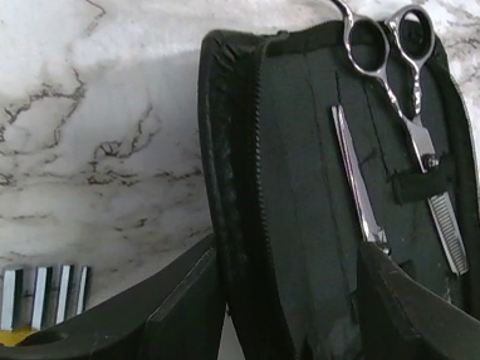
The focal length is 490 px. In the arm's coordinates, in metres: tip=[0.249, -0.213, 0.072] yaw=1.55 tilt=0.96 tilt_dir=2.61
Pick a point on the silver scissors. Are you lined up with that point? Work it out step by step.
Silver scissors: pixel (422, 147)
Where the gripper would land if lowered straight down: (208, 228)
Offset right in the picture ≈ 0.110 m
Offset up in the picture ≈ 0.033 m
Picture right, in the arm's axes = (cos(yaw), sin(yaw)) = (cos(1.55), sin(1.55)) = (0.021, 1.000)
Picture up, in the arm's axes = (-sin(yaw), cos(yaw)) = (-1.000, 0.021)
Move = offset right × picture right + offset up × picture up = 0.110 × (0.021, 1.000) + 0.033 × (-1.000, 0.021) = (-0.031, 0.111) m
New position = tip + move = (0.249, -0.213) + (-0.031, 0.111) = (0.218, -0.102) m
Distance to move = √((-0.031)² + 0.111²) = 0.115 m
Lined up (within 0.02 m)? 0.115 ≥ 0.02, so no
